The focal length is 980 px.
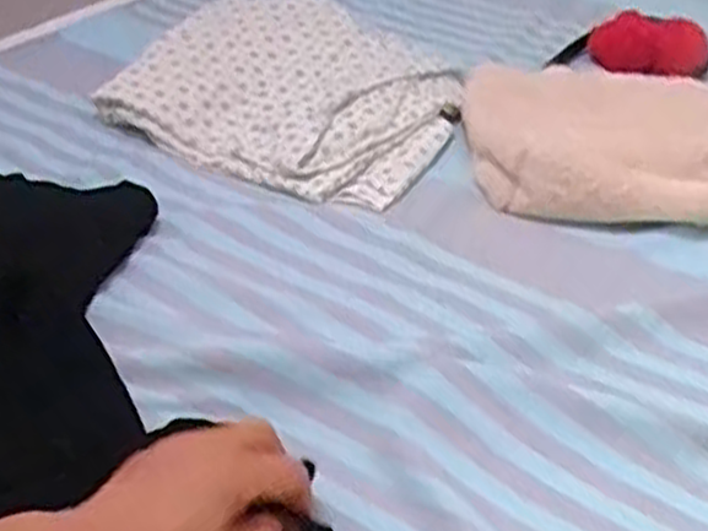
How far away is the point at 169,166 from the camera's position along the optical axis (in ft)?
3.147

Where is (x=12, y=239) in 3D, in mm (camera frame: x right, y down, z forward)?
(-280, -21, 796)

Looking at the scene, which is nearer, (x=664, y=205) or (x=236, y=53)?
(x=664, y=205)

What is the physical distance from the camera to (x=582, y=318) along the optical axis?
0.715 meters

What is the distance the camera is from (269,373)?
2.018ft

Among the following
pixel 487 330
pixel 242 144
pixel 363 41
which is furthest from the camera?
pixel 363 41

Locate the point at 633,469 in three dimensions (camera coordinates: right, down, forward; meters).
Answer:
(0.169, 0.123, 0.595)

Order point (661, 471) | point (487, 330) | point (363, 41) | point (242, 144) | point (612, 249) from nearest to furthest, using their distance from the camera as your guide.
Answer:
point (661, 471) < point (487, 330) < point (612, 249) < point (242, 144) < point (363, 41)

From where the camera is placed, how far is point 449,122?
946mm

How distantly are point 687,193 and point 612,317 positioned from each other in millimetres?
151

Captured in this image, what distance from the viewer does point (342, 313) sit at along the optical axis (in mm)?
670

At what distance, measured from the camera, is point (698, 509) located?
0.577 m

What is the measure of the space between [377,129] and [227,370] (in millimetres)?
342

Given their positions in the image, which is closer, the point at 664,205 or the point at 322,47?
the point at 664,205

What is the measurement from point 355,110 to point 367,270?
9.14 inches

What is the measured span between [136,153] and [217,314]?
1.006 feet

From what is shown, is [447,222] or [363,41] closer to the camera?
[447,222]

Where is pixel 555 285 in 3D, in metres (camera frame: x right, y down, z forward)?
(0.153, 0.015, 0.748)

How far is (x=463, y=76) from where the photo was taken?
1.019m

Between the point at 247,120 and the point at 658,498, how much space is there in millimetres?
539

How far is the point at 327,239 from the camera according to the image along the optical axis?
0.767 metres

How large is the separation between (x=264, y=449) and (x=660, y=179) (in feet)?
1.525

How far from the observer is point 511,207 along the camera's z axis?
2.723 ft
